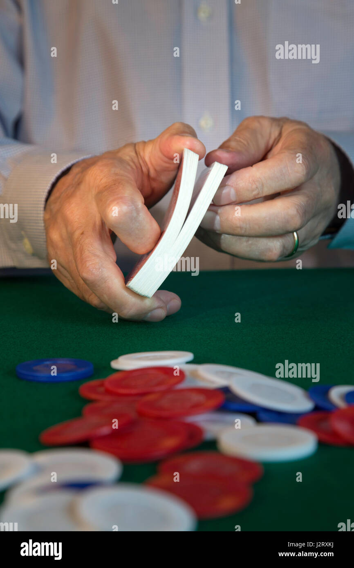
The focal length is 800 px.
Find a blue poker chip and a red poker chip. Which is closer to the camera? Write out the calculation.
Blue poker chip: pixel (54, 370), depth: about 38.4 cm
Red poker chip: pixel (205, 493), depth: about 28.6 cm
Comparison: 28.6 < 38.4
Closer: red poker chip
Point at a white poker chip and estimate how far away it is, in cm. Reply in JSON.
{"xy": [133, 509], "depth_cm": 27.5}
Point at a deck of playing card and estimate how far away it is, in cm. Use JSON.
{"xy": [178, 223], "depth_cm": 44.8}
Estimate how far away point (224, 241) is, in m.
0.53
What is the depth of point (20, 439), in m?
0.32
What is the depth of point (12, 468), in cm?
29.5
